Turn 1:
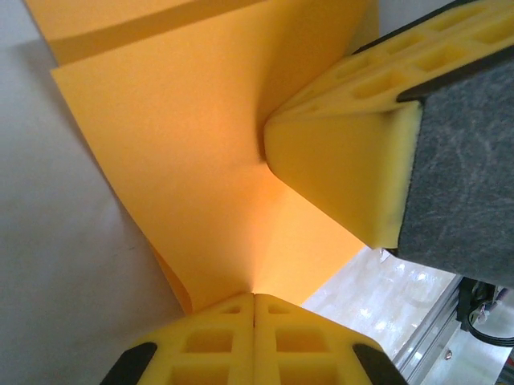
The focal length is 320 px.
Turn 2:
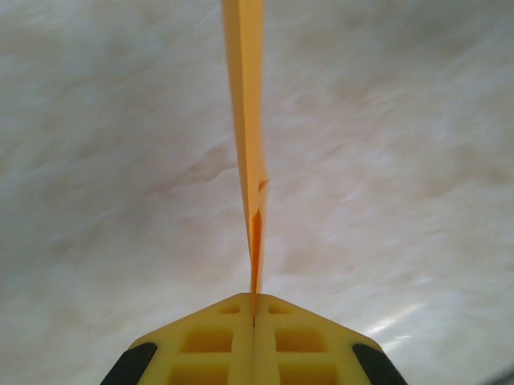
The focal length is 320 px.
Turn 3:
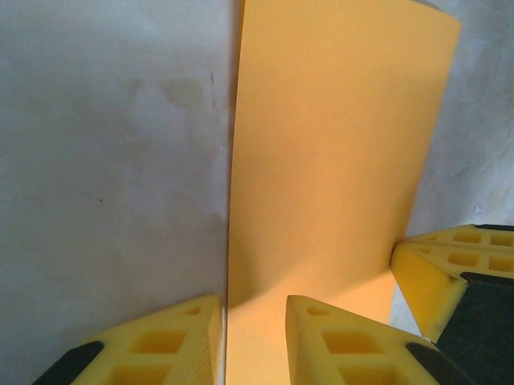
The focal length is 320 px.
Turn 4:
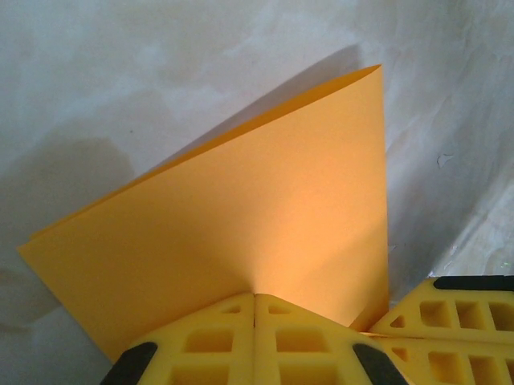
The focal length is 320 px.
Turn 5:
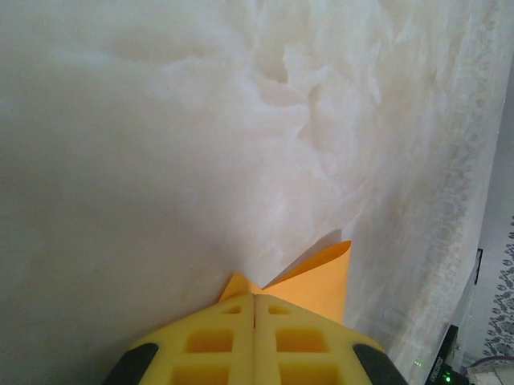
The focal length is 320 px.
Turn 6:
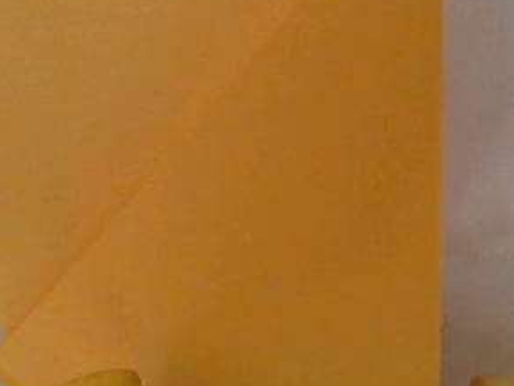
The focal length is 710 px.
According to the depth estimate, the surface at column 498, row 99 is 4 inches from the camera.
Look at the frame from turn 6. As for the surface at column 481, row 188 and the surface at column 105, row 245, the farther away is the surface at column 105, row 245.
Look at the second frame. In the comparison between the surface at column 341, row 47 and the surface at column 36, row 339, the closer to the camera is the surface at column 36, row 339.
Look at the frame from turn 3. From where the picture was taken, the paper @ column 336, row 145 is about 4 inches away.
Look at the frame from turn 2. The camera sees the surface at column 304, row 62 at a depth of 12 inches.
